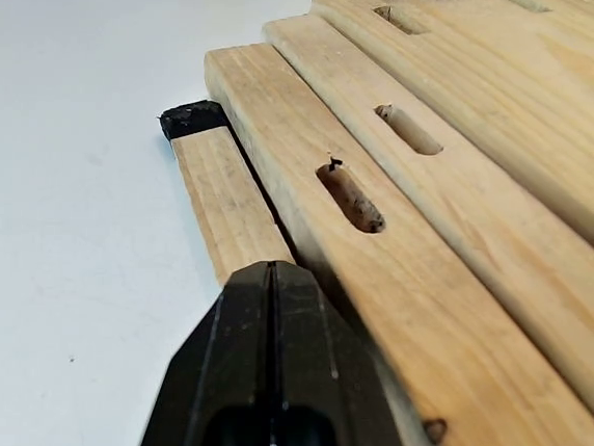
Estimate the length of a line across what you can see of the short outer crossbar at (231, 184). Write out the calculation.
Physical size: about 2.6 cm
Endpoints: (190, 200), (255, 176)
Size in pixels = sqrt((255 - 190)^2 + (200 - 176)^2) = 69 px
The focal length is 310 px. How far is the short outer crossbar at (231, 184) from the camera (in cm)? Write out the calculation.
Depth = focal length * physical size / size in pixels = 310 * 2.6 / 69 = 11.7 cm
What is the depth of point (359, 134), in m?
0.114
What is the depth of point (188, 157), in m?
0.129
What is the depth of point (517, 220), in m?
0.087
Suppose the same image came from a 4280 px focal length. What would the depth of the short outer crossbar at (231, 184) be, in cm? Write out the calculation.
Depth = focal length * physical size / size in pixels = 4280 * 2.6 / 69 = 161.3 cm
